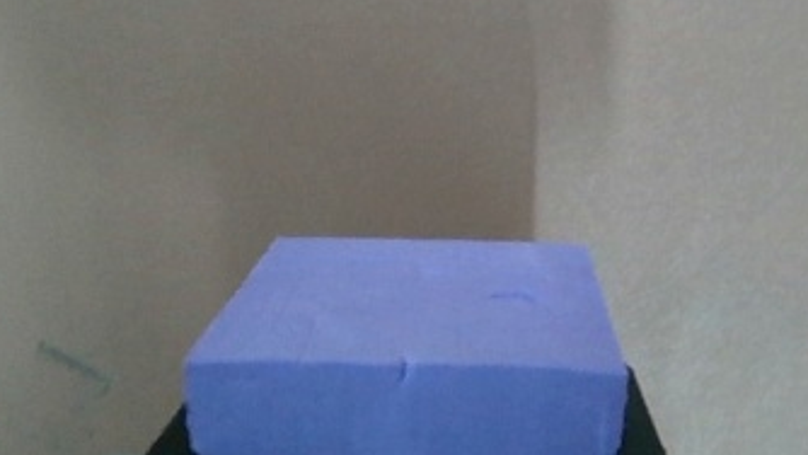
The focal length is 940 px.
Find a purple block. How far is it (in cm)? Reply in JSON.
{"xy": [405, 402], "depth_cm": 12.3}
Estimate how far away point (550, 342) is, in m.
0.131
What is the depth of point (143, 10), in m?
0.215
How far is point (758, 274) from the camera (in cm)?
22.1
